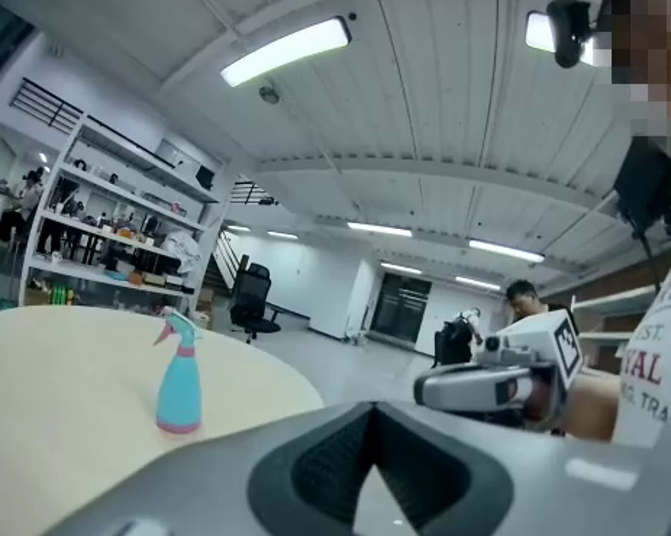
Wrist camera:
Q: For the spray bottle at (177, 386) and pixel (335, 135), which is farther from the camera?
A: Pixel (335, 135).
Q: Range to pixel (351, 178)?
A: Approximately 330.7 centimeters.
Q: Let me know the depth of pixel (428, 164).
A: Approximately 232.4 centimeters.
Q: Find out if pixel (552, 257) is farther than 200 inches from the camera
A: No.
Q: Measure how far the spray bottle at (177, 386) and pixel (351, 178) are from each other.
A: Approximately 343.2 centimeters.
